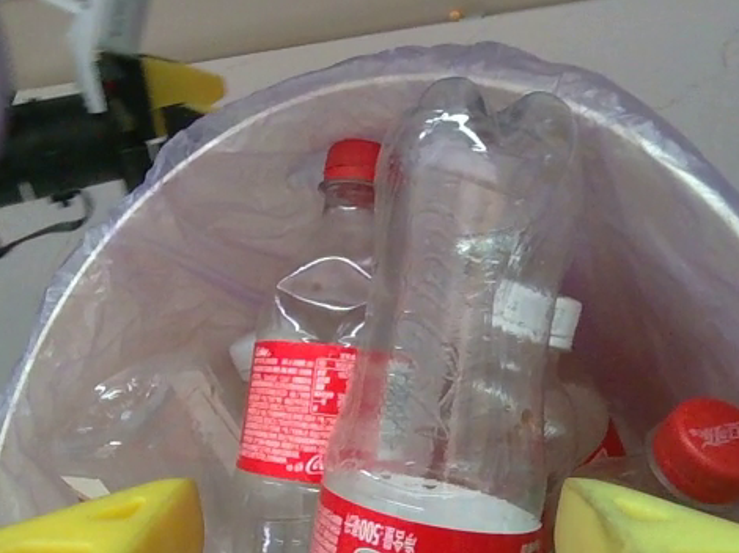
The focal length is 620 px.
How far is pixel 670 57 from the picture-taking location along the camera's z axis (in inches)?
19.71

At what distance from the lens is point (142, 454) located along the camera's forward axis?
0.224 meters

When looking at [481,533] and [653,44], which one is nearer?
[481,533]

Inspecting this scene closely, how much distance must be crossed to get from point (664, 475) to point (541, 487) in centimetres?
5.7

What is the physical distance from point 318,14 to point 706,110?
388 millimetres

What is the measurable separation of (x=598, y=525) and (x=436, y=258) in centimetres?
10.4

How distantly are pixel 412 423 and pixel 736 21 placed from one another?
0.493m

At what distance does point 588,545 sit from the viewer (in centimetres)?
8.0

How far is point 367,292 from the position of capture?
0.227 m

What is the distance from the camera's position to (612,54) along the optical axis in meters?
0.522

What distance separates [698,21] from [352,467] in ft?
1.657

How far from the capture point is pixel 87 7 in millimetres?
340

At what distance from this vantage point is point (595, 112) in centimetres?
18.0

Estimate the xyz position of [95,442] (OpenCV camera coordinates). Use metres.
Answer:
(-0.100, 0.061, 0.224)

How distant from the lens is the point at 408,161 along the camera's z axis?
0.183m

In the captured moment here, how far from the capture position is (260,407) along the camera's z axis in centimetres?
21.9

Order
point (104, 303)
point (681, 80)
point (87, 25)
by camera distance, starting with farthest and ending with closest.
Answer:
1. point (681, 80)
2. point (87, 25)
3. point (104, 303)

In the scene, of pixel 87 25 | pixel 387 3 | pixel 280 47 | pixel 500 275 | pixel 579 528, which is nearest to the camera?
pixel 579 528

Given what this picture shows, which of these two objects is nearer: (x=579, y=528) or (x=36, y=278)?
(x=579, y=528)

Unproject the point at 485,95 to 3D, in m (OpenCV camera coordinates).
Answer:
(0.036, -0.057, 0.195)

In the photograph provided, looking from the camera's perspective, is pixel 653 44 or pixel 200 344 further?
pixel 653 44

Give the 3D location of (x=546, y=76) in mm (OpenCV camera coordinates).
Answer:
(55, -62, 192)

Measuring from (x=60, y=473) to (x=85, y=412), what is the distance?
0.079ft
